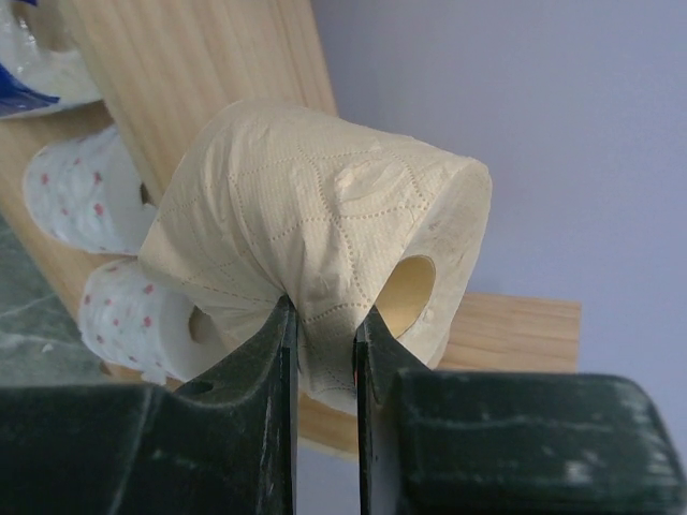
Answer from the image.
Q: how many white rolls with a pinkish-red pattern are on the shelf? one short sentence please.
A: there are two white rolls with a pinkish-red pattern.
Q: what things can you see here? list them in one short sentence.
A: i can see a tan paper roll in a black gripper, white patterned rolls, a wooden shelf, part of a white and blue package, and a pale wall.
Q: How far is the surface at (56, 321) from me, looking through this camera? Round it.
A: ~44 cm
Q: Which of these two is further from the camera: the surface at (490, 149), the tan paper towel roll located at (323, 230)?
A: the surface at (490, 149)
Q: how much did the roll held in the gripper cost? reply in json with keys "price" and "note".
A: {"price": null, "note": "can't tell the price from the photo"}
